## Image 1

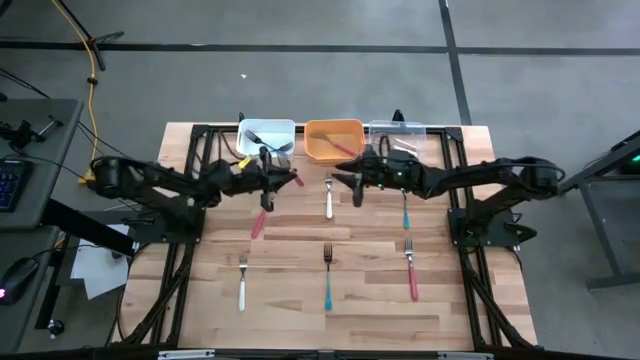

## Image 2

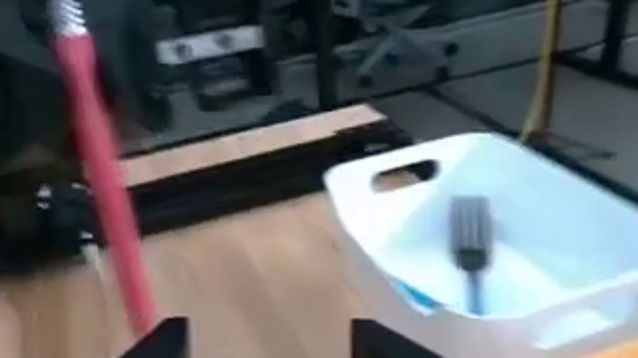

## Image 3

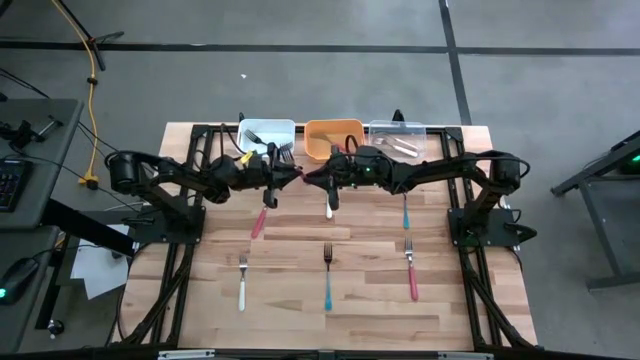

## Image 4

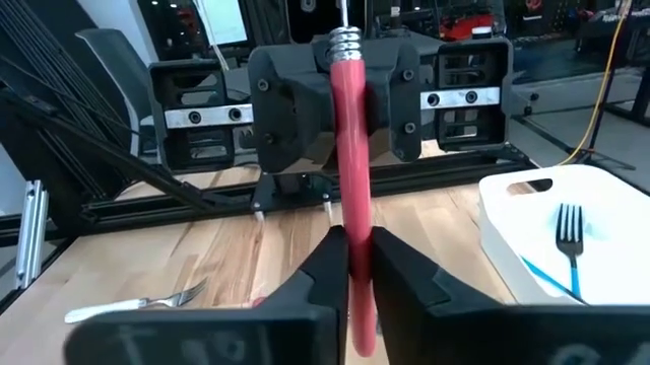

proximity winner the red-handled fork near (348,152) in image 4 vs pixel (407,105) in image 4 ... the red-handled fork near (348,152) in image 4
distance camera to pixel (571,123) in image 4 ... 2.667m
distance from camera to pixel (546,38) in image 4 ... 1.870m
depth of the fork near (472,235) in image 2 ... 0.500m
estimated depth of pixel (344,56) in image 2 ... 3.631m
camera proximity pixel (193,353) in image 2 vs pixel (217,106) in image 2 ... pixel (217,106) in image 2
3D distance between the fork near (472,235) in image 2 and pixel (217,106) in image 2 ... 0.285m
